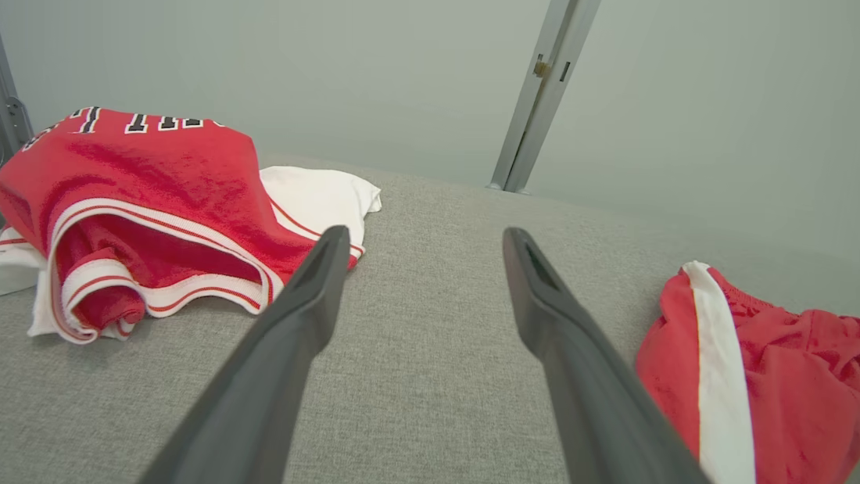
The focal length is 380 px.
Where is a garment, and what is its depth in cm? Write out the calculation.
Position in the image: (152, 220)
Edge pixels: (162, 316), (185, 118)
Apparent size = √((185 - 162)² + (316 - 118)²) = 199 px
Real size ≈ 13.4 cm
Depth = focal length × real size / apparent size = 380 × 13.4 / 199 = 25.6 cm
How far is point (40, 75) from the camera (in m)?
0.685
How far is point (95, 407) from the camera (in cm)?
18.8
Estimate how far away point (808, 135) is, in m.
0.729
